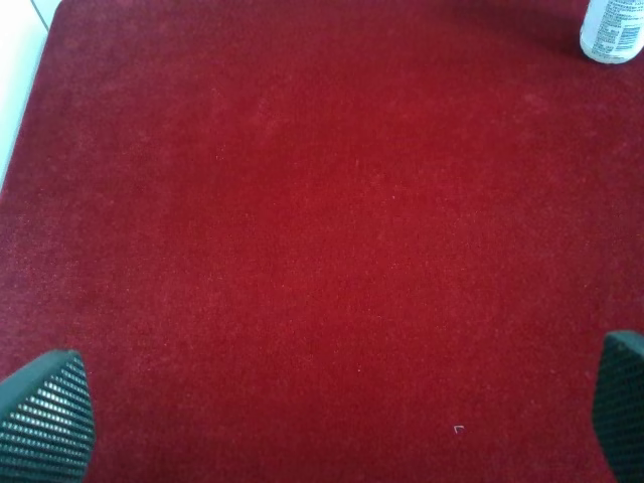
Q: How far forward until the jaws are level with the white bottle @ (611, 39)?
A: Approximately 38.9 cm
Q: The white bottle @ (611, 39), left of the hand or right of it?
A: Right
